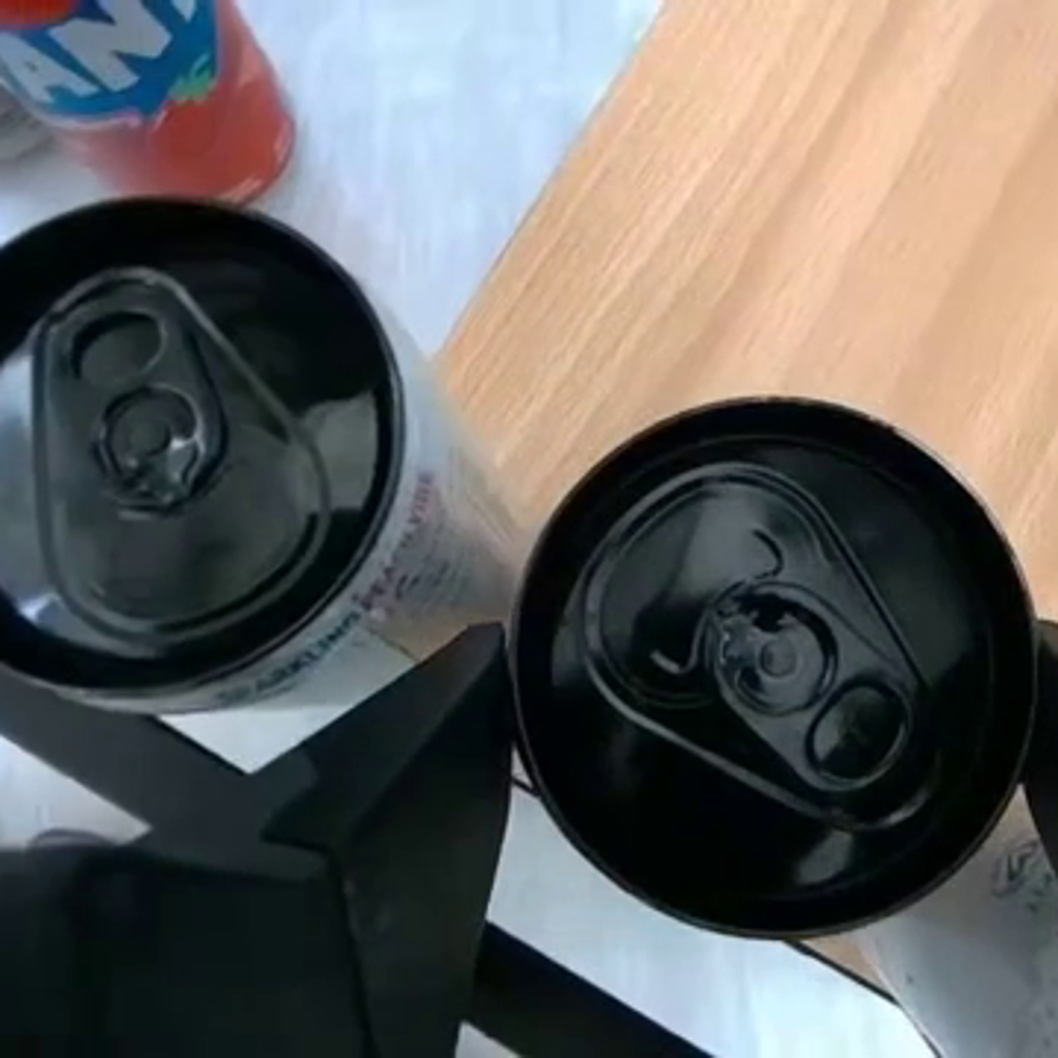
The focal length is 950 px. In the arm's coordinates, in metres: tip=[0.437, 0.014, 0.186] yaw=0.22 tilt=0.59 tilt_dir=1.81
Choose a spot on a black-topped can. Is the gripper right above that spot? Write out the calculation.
Black-topped can: pixel (774, 662)
Spot straight below the gripper: (764, 684)
Gap right in the picture ≈ 0.000 m
Gap up in the picture ≈ 0.001 m
Picture right, in the arm's axes = (cos(yaw), sin(yaw)) = (cos(0.22), sin(0.22)) = (0.976, 0.218)
Picture up, in the arm's axes = (-sin(yaw), cos(yaw)) = (-0.218, 0.976)
Move = gap right × picture right + gap up × picture up = 0.000 × (0.976, 0.218) + 0.001 × (-0.218, 0.976) = (0.000, 0.001) m
New position = tip + move = (0.437, 0.014) + (0.000, 0.001) = (0.437, 0.015) m
Distance to move = √(0.000² + 0.001²) = 0.001 m
Lined up (within 0.02 m)? 0.001 < 0.02, so yes
